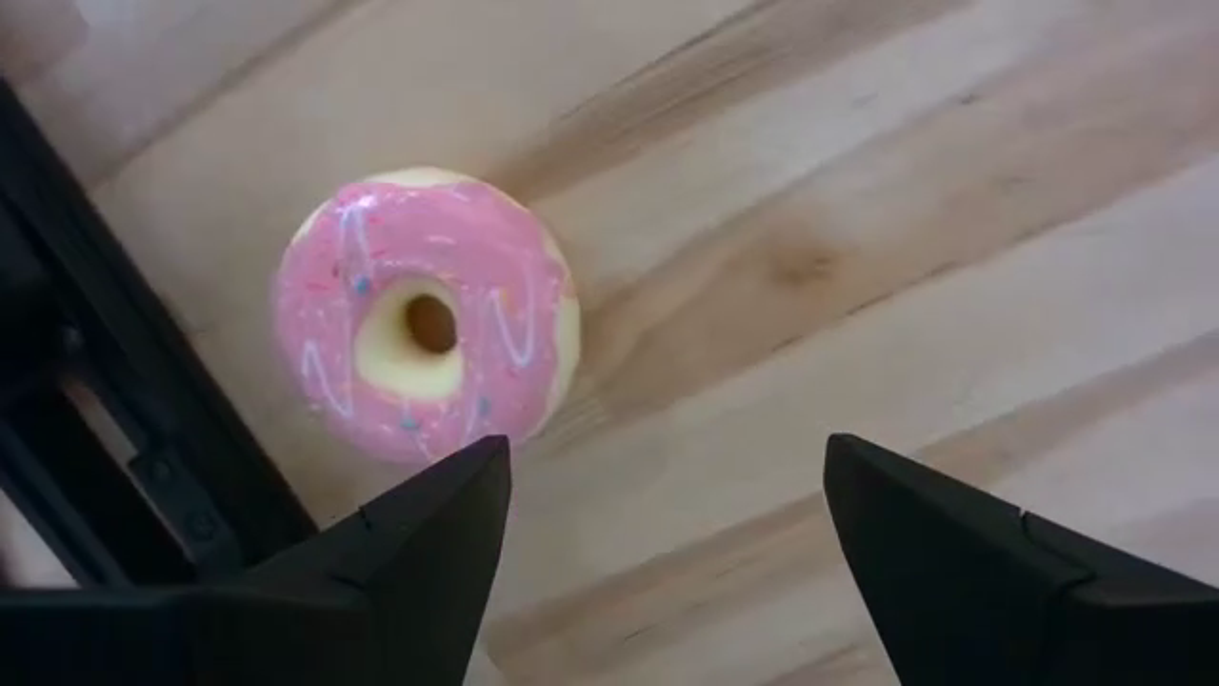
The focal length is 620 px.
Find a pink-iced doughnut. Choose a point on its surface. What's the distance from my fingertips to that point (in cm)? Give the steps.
Where the fingertips would meet: at (671, 456), depth: about 11.0 cm
Pink-iced doughnut: at (423, 315), depth: about 16.5 cm
Forward = object depth - fingertip depth = 16.5 - 11.0 = 5.5 cm
Right of the fingertips: about -6.1 cm
Down from the fingertips: about -2.8 cm
Total distance = sqrt(forward^2 + right^2 + down^2) = sqrt(5.5^2 + (-6.1)^2 + (-2.8)^2) = 8.7 cm
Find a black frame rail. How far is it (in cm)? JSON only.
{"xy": [115, 383], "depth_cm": 18.0}
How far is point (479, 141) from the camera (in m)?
0.17
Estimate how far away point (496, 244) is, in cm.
15.5
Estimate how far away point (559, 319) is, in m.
0.16
